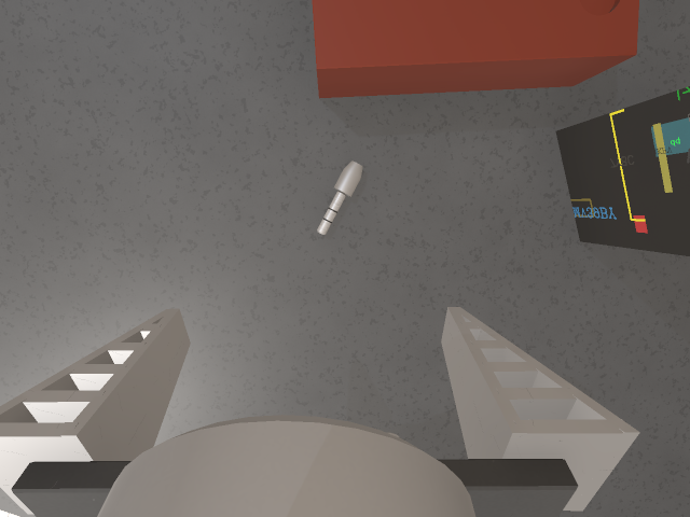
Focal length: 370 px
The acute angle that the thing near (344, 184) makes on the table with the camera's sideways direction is 62 degrees.
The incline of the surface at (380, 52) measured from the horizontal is 0 degrees.
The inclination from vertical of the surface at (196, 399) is 90 degrees.
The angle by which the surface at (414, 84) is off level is 90 degrees.
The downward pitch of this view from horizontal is 82 degrees.
